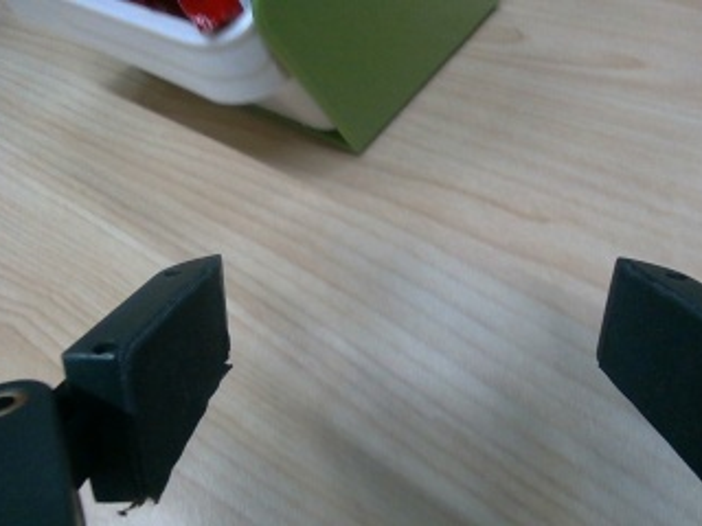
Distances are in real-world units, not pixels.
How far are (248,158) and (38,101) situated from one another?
0.390ft

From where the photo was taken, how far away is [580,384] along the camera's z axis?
0.393 feet

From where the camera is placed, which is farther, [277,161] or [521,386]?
[277,161]

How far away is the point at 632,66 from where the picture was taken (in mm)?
188

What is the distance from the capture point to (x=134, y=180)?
18.5 centimetres

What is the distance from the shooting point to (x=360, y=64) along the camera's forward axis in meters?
0.15

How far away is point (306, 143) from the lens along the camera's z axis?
0.18 meters

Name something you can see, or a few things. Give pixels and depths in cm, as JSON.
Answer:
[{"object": "lid", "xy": [369, 53], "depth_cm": 15.2}, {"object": "box", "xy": [174, 49], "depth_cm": 12.4}]

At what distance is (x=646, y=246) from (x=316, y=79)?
10.9 centimetres

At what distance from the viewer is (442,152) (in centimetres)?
17.3

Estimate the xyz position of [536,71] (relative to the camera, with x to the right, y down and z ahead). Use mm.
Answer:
(77, -79, 194)

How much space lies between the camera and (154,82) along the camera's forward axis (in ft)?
0.72

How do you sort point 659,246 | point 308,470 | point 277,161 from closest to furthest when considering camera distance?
point 308,470, point 659,246, point 277,161

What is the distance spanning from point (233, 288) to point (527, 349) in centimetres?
8.9

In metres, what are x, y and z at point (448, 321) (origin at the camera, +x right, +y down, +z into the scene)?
(0.028, 0.016, 0.135)

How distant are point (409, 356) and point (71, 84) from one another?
210mm

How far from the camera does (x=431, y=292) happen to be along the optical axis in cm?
14.0

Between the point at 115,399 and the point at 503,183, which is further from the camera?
the point at 503,183
